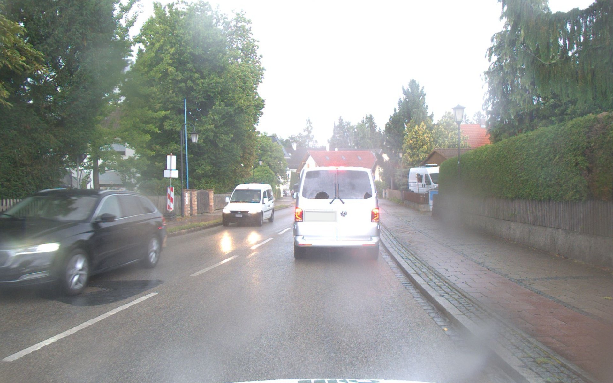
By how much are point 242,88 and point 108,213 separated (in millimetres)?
30721

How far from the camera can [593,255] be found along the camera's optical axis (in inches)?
358

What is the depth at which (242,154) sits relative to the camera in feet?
132

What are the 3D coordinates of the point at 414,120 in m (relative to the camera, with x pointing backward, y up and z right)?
(-46.93, 5.93, 9.38)

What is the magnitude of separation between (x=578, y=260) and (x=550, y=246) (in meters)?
1.45

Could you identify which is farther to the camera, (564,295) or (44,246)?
(44,246)

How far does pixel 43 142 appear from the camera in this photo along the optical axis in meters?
14.0

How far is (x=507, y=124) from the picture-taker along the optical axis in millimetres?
19132

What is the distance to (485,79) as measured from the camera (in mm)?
19103

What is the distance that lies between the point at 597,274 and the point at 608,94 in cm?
454

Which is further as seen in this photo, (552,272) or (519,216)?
(519,216)

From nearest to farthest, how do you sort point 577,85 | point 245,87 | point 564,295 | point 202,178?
1. point 564,295
2. point 577,85
3. point 202,178
4. point 245,87

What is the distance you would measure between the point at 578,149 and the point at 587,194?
32.9 inches

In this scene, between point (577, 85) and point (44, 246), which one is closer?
point (44, 246)

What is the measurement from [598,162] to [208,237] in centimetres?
1153

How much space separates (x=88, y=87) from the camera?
14457 millimetres

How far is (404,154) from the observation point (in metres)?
45.4

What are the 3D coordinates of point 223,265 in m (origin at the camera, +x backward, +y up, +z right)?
(-10.39, -1.48, -1.78)

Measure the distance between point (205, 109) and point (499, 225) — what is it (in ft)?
80.3

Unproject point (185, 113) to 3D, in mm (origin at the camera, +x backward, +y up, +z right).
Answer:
(-34506, 4763, -8468)

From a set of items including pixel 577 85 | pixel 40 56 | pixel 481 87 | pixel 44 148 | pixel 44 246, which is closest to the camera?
pixel 44 246

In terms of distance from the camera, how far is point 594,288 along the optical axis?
7.00m

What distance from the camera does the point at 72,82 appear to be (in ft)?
46.1
